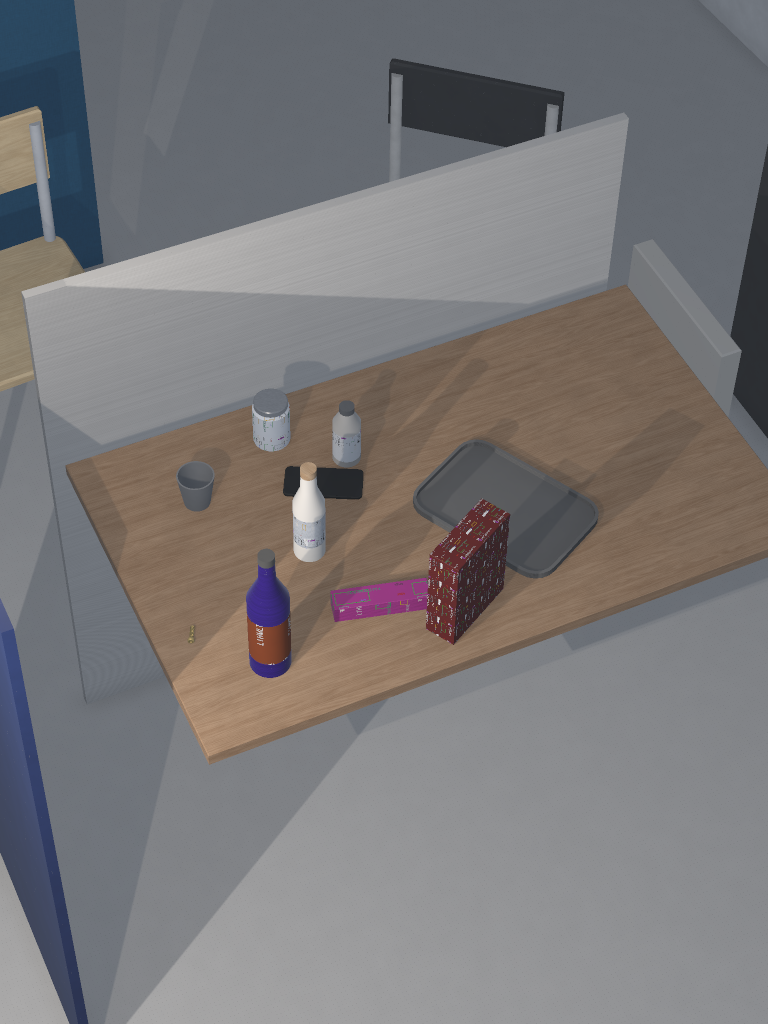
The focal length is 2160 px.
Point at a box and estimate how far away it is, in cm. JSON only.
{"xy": [379, 599], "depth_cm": 395.0}
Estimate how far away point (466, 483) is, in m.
4.181
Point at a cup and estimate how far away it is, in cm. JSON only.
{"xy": [196, 484], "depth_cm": 414.5}
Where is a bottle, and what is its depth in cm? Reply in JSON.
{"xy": [346, 435], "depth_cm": 413.7}
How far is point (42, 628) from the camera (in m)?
5.076
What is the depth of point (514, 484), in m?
4.181
